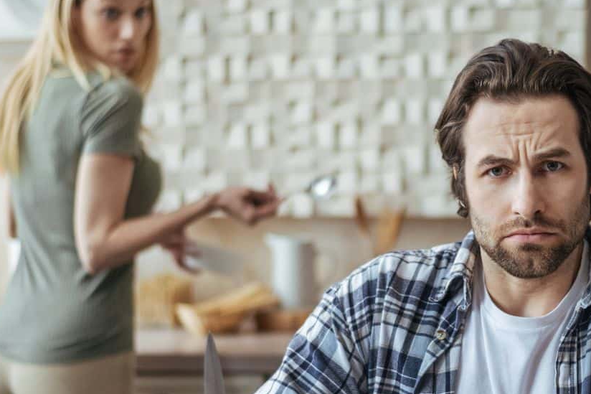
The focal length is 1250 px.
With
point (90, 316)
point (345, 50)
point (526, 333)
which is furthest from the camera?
point (345, 50)

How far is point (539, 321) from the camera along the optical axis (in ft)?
5.53

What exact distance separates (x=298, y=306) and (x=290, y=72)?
2.00ft

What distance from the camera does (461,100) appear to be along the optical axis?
176 centimetres

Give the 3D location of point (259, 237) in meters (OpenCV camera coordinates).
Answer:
(-0.10, 0.11, 3.40)

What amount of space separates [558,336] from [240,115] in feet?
5.79

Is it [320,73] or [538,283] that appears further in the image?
[320,73]

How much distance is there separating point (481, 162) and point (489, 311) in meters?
0.21

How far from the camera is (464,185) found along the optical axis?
69.1 inches

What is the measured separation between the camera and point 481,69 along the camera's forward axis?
1.74m

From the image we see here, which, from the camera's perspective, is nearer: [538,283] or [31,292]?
[538,283]

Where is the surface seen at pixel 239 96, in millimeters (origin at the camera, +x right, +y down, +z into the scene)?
(-144, -261, 3319)

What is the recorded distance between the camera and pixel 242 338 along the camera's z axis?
118 inches

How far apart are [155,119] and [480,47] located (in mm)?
876

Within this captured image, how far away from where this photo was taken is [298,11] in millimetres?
3281

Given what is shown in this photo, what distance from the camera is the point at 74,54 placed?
2.51 meters

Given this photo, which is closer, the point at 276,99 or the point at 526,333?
the point at 526,333

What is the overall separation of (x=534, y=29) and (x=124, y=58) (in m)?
1.07

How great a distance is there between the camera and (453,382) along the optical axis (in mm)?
1670

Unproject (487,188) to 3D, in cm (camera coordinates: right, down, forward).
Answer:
(26, -1, 169)

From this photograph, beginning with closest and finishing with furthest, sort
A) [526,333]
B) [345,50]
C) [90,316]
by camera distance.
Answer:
1. [526,333]
2. [90,316]
3. [345,50]

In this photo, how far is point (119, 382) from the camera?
249 centimetres
